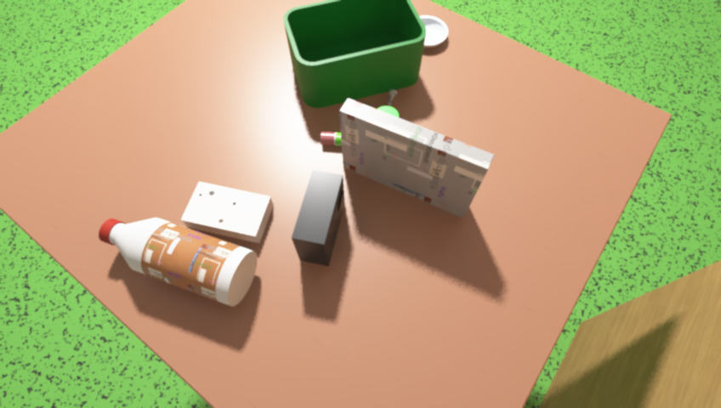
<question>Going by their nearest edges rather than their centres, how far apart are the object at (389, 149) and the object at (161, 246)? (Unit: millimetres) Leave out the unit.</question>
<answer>173</answer>
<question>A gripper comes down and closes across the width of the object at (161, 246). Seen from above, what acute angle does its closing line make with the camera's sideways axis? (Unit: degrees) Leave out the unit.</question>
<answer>71</answer>
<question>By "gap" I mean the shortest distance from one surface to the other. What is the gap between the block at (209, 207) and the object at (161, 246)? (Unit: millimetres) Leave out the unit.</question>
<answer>13</answer>
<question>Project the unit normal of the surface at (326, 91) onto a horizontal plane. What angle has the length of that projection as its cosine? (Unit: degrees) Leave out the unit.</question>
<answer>0</answer>
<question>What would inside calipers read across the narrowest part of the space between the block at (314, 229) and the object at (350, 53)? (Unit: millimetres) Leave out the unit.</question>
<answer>156</answer>
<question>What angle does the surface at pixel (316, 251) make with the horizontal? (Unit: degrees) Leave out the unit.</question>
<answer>90</answer>
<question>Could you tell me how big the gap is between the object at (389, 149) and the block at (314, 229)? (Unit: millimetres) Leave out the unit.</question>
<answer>50</answer>
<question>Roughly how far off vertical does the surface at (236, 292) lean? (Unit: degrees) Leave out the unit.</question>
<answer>0</answer>
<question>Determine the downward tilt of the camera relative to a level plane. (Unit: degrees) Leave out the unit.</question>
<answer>63</answer>
